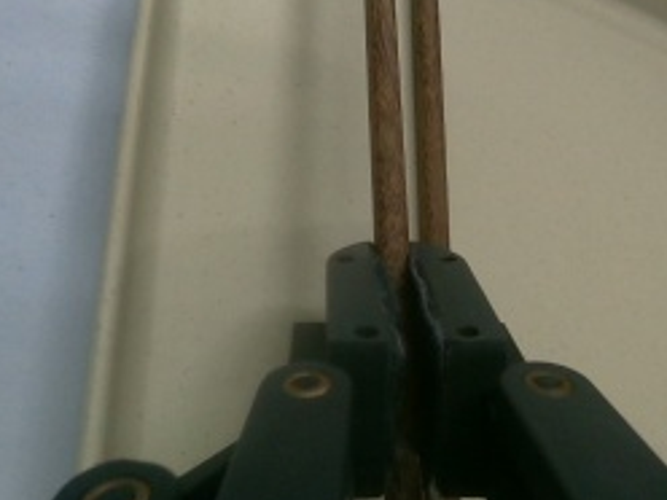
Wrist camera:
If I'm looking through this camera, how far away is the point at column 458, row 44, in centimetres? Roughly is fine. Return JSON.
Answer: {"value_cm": 18}
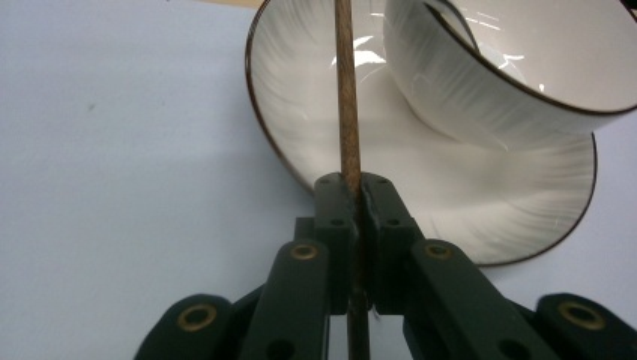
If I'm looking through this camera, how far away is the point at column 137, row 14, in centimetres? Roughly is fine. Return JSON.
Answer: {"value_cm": 17}
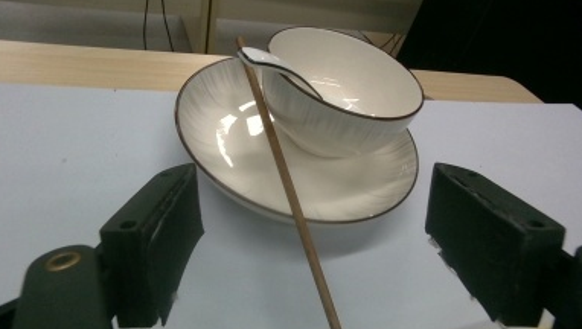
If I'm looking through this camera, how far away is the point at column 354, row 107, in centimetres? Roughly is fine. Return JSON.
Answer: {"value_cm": 27}
